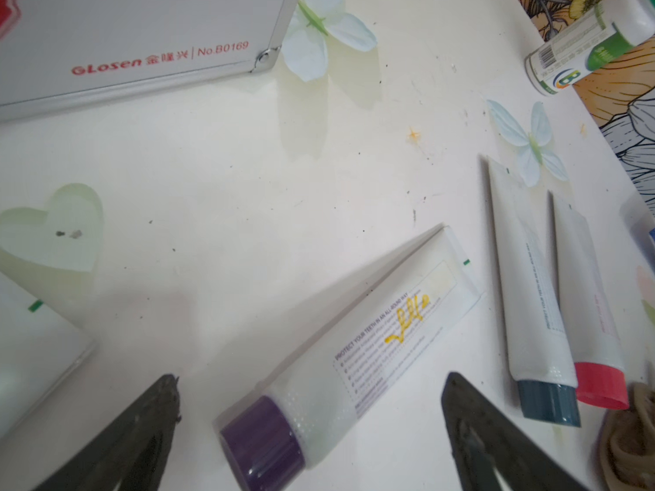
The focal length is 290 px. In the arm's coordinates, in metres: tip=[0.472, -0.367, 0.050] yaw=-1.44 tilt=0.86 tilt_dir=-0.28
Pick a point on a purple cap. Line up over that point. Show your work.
Purple cap: at (263, 445)
Spot straight below the gripper: (291, 381)
Offset right in the image ≈ -0.011 m
Offset up in the image ≈ -0.018 m
Image right, in the arm's axes = (cos(yaw), sin(yaw)) = (cos(-1.44), sin(-1.44)) = (0.130, -0.991)
Image up, in the arm's axes = (-sin(yaw), cos(yaw)) = (0.991, 0.130)
Move = offset right · image right + offset up · image up = -0.011 · (0.130, -0.991) + (-0.018) · (0.991, 0.130) = (-0.019, 0.009) m
Target = tip + move = (0.472, -0.367) + (-0.019, 0.009) = (0.453, -0.358) m
Length of the move = √((-0.019)² + 0.009²) = 0.021 m
Lined up already (within 0.02 m)? 0.021 ≥ 0.02, so no
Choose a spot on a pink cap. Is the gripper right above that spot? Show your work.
Pink cap: at (601, 387)
Spot straight below the gripper: (291, 381)
Offset right in the image ≈ 0.214 m
Offset up in the image ≈ -0.017 m
Image right, in the arm's axes = (cos(yaw), sin(yaw)) = (cos(-1.44), sin(-1.44)) = (0.130, -0.991)
Image up, in the arm's axes = (-sin(yaw), cos(yaw)) = (0.991, 0.130)
Move = offset right · image right + offset up · image up = 0.214 · (0.130, -0.991) + (-0.017) · (0.991, 0.130) = (0.011, -0.214) m
Target = tip + move = (0.472, -0.367) + (0.011, -0.214) = (0.483, -0.581) m
Length of the move = √(0.011² + (-0.214)²) = 0.214 m
Lined up (within 0.02 m)? 0.214 ≥ 0.02, so no
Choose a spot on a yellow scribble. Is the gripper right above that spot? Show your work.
Yellow scribble: at (409, 321)
Spot straight below the gripper: (291, 381)
Offset right in the image ≈ 0.066 m
Offset up in the image ≈ 0.022 m
Image right, in the arm's axes = (cos(yaw), sin(yaw)) = (cos(-1.44), sin(-1.44)) = (0.130, -0.991)
Image up, in the arm's axes = (-sin(yaw), cos(yaw)) = (0.991, 0.130)
Move = offset right · image right + offset up · image up = 0.066 · (0.130, -0.991) + 0.022 · (0.991, 0.130) = (0.030, -0.063) m
Target = tip + move = (0.472, -0.367) + (0.030, -0.063) = (0.502, -0.430) m
Length of the move = √(0.030² + (-0.063)²) = 0.070 m
Lined up (within 0.02 m)? 0.070 ≥ 0.02, so no
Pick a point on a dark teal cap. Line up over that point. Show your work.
Dark teal cap: at (549, 403)
Spot straight below the gripper: (291, 381)
Offset right in the image ≈ 0.154 m
Offset up in the image ≈ -0.020 m
Image right, in the arm's axes = (cos(yaw), sin(yaw)) = (cos(-1.44), sin(-1.44)) = (0.130, -0.991)
Image up, in the arm's axes = (-sin(yaw), cos(yaw)) = (0.991, 0.130)
Move = offset right · image right + offset up · image up = 0.154 · (0.130, -0.991) + (-0.020) · (0.991, 0.130) = (0.000, -0.155) m
Target = tip + move = (0.472, -0.367) + (0.000, -0.155) = (0.472, -0.522) m
Length of the move = √(0.000² + (-0.155)²) = 0.155 m
Lined up already (within 0.02 m)? 0.155 ≥ 0.02, so no
